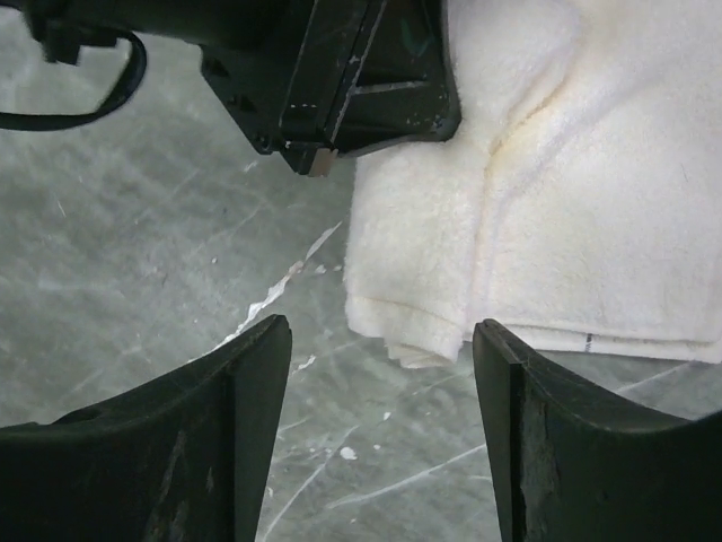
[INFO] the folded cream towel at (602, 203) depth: 21.6 cm
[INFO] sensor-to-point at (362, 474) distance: 25.5 cm
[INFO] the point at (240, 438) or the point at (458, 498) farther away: the point at (458, 498)
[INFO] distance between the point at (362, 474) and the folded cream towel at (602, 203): 18.0 cm
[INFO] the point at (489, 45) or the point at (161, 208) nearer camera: the point at (489, 45)
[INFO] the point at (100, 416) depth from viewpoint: 7.8 cm
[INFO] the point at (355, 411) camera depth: 25.0 cm
